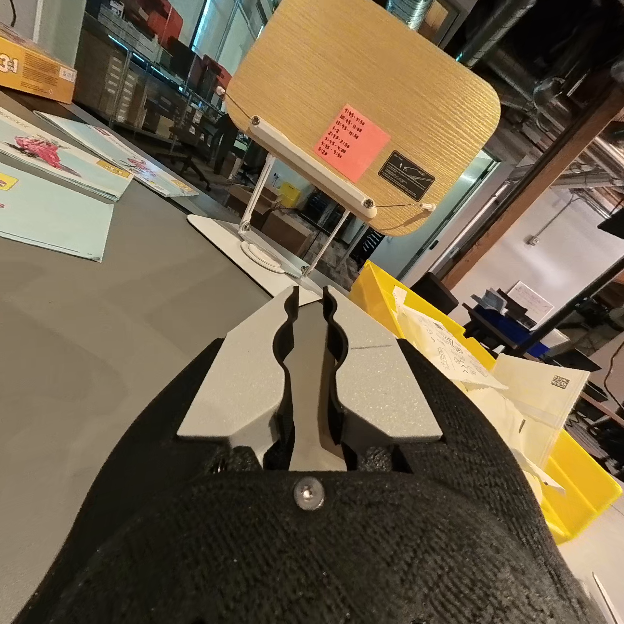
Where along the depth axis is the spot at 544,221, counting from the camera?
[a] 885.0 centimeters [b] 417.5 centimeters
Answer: b
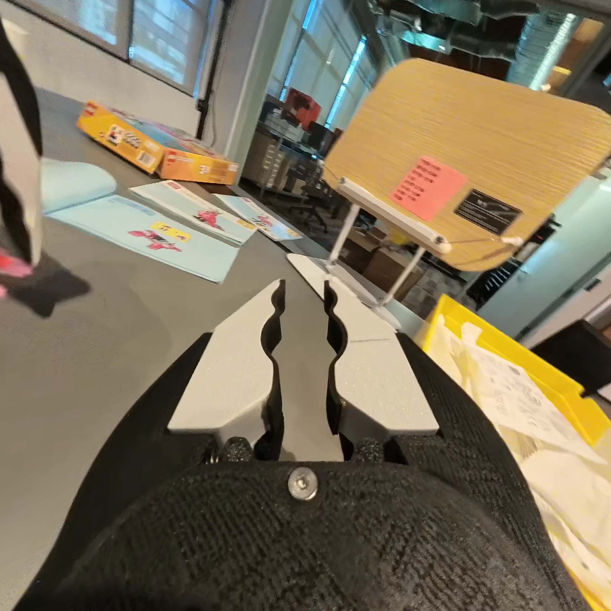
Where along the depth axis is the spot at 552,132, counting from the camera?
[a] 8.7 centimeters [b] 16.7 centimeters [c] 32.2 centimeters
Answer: c
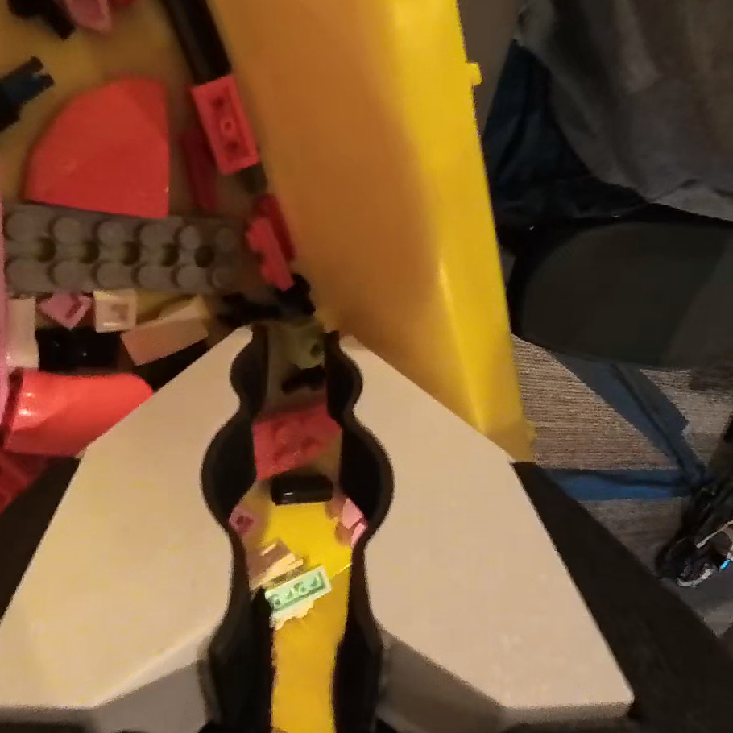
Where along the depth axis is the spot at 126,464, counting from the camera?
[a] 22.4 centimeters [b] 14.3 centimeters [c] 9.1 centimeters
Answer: c
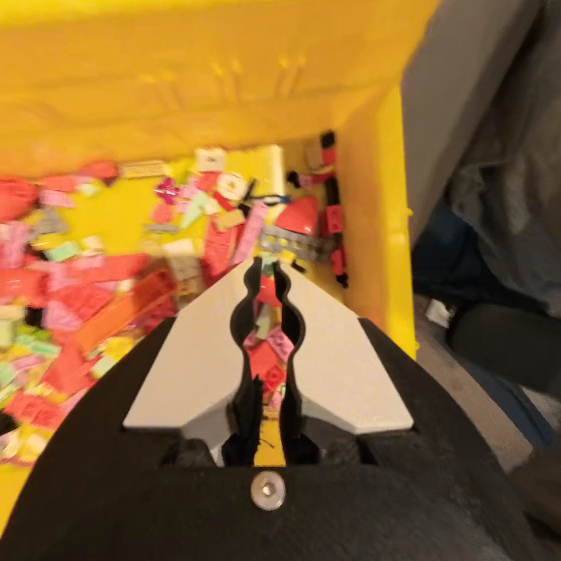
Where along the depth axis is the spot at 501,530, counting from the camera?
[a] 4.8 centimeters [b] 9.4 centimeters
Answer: a
